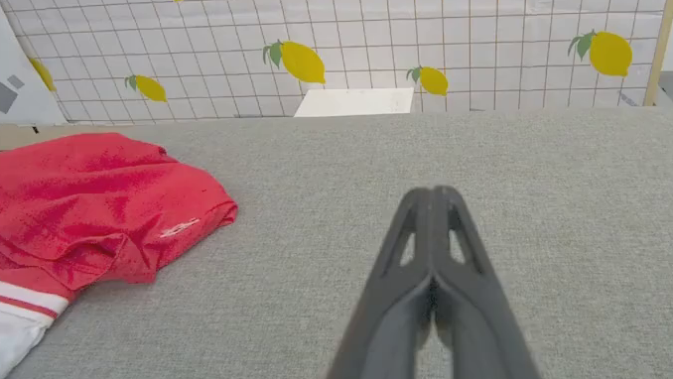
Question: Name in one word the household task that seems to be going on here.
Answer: Folding

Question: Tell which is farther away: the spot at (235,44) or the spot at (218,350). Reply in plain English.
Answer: Checking the spot at (235,44) against the spot at (218,350), the farther from the camera turns out to be the spot at (235,44).

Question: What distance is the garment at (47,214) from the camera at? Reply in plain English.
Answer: The camera is separated from the garment at (47,214) by 31.7 centimetres.

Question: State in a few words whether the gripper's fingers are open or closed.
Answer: Closed, tips together

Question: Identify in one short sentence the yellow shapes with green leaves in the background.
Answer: They are pictures of lemons.

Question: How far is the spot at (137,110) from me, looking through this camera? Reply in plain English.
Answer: The spot at (137,110) sits 110.4 centimetres from the camera.

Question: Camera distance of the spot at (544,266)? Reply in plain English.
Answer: The range from the camera to the spot at (544,266) is 26.3 centimetres.

